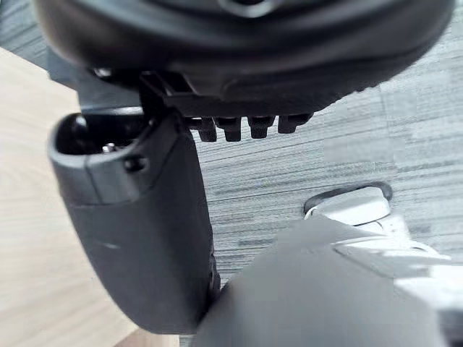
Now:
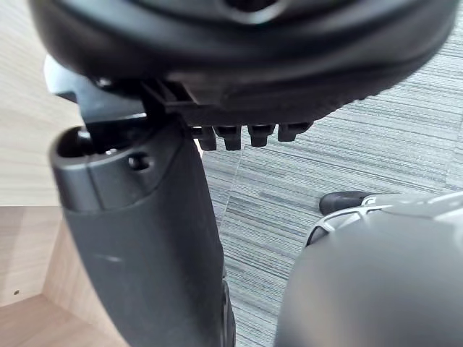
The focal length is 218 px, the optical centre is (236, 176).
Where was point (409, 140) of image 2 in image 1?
[346, 143]
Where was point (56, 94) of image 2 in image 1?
moved
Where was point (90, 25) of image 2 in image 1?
on the gripper
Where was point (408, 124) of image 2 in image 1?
[338, 129]
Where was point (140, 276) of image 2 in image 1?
moved
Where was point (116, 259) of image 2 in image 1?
moved
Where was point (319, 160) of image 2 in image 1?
[277, 191]
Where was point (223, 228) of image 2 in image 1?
hidden
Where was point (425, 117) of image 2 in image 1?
[350, 117]
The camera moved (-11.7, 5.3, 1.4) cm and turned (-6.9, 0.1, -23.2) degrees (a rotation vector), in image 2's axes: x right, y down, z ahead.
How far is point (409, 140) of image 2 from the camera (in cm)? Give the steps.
Match in image 1: (346, 143)
Lens distortion: small
Without the rotation = (346, 143) rotated by (6.9, -0.1, 23.2) degrees = (356, 163)
Shift in x = 356 - 409 = -53 px
Pixels from centre = 356 - 236 = 120 px
Depth = (focal length × move right - pixels from centre × move ahead) / shift = (218 × (-11.7) - 120 × 1.4) / (-53) = (-2550.6 - 168) / (-53) = -2718.6 / (-53) = 51.3 cm
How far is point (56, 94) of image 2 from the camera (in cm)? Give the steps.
Match in image 1: it moved, so can't triangulate
Depth ≈ 5.4 cm
